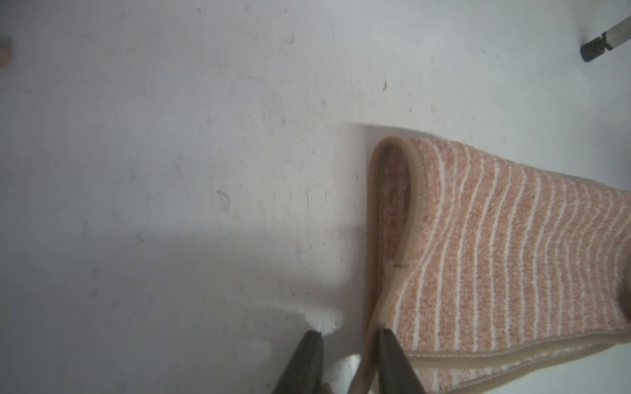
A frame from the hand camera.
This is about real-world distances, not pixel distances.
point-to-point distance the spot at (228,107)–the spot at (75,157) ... 5.3 centimetres
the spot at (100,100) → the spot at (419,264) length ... 14.3 centimetres
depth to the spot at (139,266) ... 7.9 centimetres
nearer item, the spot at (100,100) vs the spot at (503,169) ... The spot at (100,100)
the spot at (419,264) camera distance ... 10.8 centimetres
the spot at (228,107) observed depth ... 9.4 centimetres
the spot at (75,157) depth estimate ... 7.5 centimetres
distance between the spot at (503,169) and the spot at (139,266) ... 17.8 centimetres
